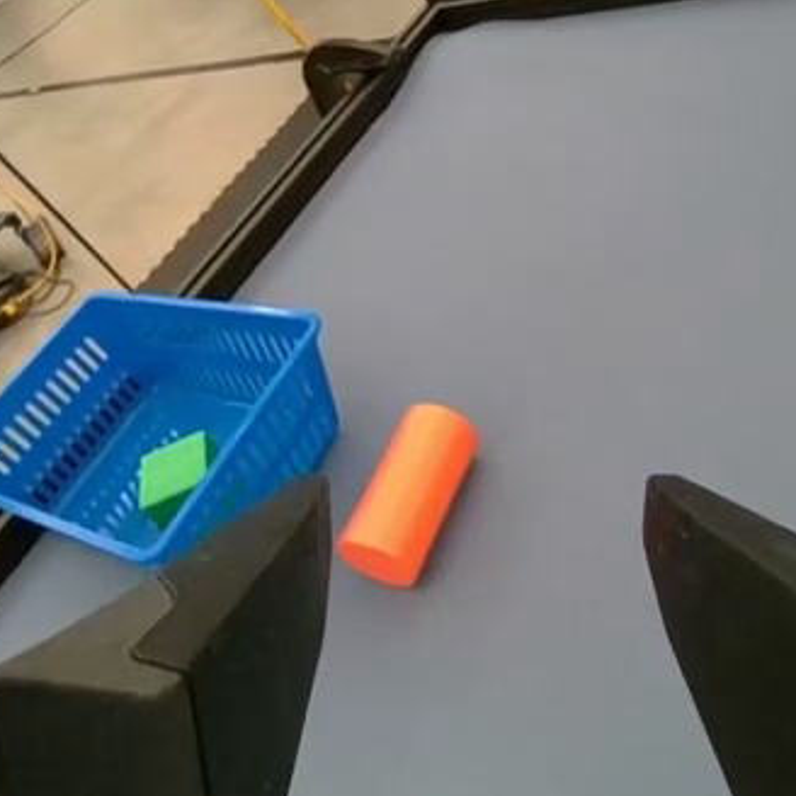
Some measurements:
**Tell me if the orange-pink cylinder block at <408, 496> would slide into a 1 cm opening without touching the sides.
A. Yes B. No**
B

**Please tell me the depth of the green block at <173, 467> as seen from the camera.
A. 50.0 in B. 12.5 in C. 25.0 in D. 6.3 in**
B

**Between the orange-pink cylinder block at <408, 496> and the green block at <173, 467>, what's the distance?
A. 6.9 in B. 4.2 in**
B

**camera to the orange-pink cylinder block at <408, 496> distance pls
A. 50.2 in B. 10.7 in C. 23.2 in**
B

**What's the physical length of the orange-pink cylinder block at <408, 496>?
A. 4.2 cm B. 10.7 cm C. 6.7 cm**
C

